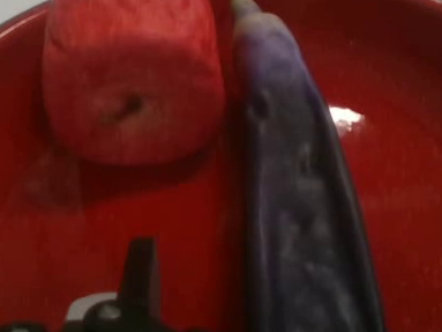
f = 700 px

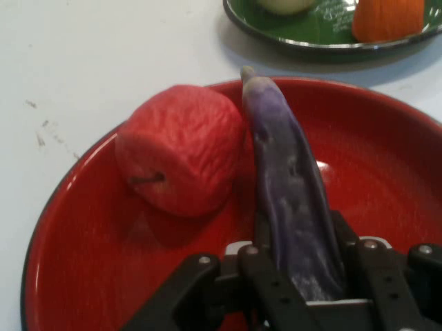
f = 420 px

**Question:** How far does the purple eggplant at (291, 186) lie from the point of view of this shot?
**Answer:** Around 186 mm

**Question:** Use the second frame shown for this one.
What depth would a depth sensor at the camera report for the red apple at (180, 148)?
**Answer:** Around 214 mm

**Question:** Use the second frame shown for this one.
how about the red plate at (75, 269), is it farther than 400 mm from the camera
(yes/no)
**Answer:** No

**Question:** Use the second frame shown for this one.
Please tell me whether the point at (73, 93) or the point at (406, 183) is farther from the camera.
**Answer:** The point at (73, 93)

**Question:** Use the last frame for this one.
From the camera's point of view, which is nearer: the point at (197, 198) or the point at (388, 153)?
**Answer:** The point at (197, 198)

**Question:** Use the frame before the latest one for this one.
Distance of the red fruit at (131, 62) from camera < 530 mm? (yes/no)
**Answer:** Yes

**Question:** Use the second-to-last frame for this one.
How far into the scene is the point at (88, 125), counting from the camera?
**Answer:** Around 241 mm

